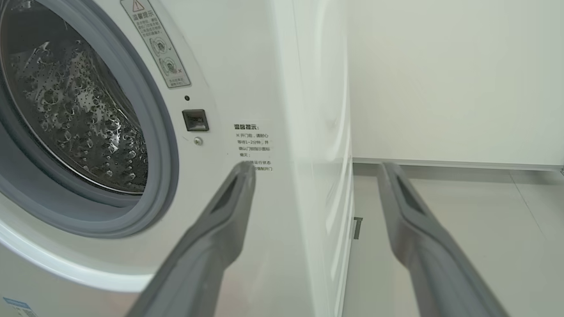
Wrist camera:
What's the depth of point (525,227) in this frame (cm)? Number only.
73.3

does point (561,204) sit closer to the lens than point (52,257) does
No.

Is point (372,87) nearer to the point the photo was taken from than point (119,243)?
No.

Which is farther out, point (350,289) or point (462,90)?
point (462,90)

